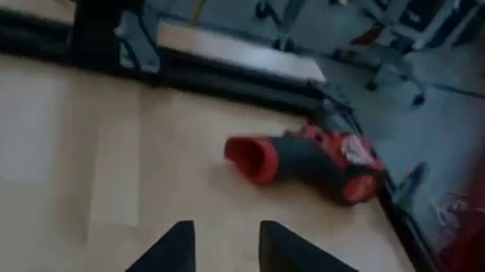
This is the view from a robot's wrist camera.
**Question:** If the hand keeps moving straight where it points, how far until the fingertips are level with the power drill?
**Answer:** 0.323 m.

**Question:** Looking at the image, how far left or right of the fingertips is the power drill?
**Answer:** 0.115 m to the right.

